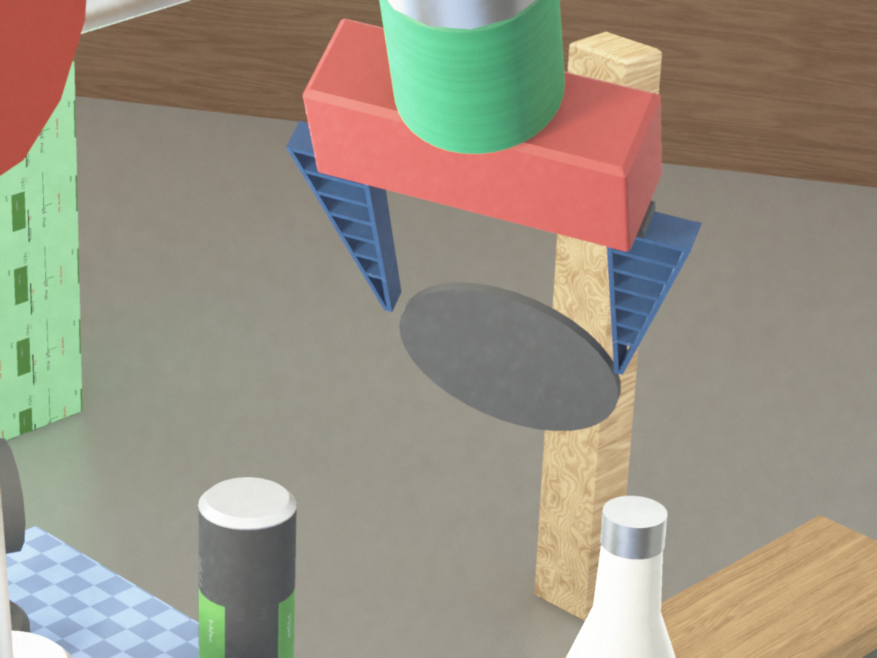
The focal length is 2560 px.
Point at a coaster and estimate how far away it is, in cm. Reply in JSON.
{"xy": [510, 357], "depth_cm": 112.5}
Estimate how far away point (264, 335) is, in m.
3.887
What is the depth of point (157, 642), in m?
1.502
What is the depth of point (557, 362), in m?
1.115
